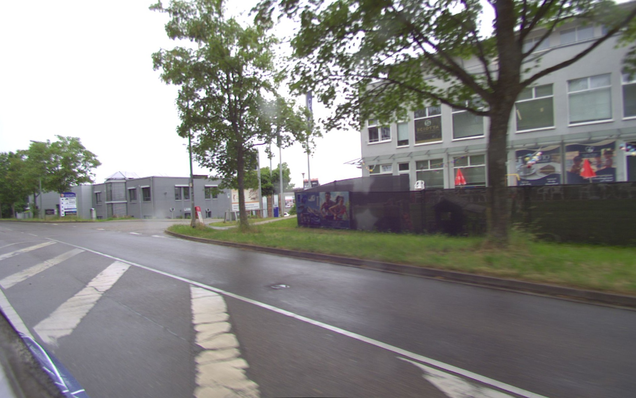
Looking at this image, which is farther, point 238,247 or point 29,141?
point 29,141

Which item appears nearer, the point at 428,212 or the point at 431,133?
the point at 428,212

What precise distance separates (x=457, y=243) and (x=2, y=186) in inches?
2300

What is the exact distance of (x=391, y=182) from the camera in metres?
23.2

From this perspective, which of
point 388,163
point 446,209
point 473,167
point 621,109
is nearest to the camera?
point 446,209

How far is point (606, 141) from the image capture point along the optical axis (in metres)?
17.5

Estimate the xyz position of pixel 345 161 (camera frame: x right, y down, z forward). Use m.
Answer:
(2.55, -2.75, 25.45)

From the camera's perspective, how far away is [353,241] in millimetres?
9461

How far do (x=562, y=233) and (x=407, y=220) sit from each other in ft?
16.5

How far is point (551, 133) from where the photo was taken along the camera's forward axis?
18.9m

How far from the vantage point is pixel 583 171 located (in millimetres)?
17799

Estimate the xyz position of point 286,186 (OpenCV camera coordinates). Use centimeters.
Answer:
(-217, -87, 2712)

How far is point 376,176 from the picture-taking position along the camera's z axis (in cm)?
2311

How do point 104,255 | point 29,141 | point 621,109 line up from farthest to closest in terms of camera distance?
point 29,141 → point 621,109 → point 104,255

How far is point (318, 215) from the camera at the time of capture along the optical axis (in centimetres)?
1655

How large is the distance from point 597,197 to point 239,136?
492 inches

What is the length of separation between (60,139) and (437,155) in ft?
119

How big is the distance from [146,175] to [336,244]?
157ft

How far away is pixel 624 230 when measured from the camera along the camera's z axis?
9.32 meters

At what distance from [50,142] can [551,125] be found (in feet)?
142

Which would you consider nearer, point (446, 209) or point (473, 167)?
point (446, 209)

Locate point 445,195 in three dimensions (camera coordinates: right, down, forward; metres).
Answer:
(5.00, -0.09, 12.46)

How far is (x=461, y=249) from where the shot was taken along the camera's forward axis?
24.5 feet
